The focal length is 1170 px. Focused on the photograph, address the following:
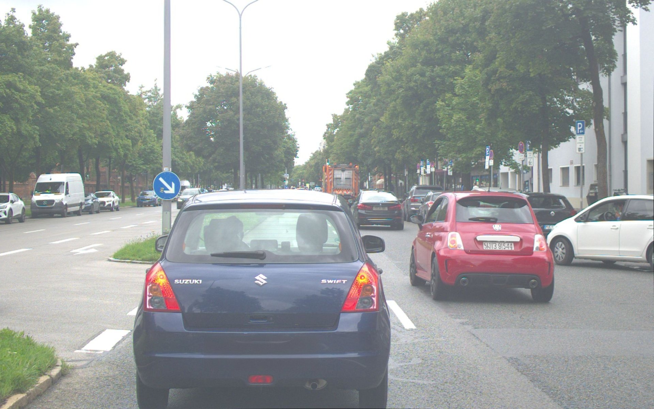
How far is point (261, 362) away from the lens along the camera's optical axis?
709 cm

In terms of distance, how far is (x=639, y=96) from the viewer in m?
57.0

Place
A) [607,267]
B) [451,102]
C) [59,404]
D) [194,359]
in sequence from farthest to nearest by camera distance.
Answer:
[451,102] > [607,267] > [59,404] > [194,359]

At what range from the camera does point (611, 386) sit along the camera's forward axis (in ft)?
30.2

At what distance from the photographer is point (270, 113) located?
74.3 metres

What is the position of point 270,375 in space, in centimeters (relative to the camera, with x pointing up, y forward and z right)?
(-105, 703, -33)

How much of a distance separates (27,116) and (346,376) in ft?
172

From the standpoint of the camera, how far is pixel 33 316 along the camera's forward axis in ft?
43.4

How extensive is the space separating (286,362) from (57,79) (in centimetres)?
6287

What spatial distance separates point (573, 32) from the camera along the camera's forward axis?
102 ft

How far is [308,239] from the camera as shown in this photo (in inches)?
293

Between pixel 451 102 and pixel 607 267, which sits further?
pixel 451 102

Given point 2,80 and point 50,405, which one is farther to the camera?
point 2,80

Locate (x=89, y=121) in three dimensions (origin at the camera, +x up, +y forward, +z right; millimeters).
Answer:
(5073, 75720, -15291)

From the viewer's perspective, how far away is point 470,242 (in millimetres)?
14776

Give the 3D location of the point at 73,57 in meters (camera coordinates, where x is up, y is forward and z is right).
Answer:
(9.12, 75.26, -16.22)

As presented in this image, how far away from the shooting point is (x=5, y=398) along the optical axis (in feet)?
24.6

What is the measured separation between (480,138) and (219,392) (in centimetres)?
4519

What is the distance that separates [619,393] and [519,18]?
2396 centimetres

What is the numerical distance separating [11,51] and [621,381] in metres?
52.5

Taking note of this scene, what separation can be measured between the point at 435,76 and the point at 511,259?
1691 inches

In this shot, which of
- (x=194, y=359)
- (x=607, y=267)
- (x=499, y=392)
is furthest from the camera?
(x=607, y=267)

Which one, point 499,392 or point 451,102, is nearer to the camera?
point 499,392
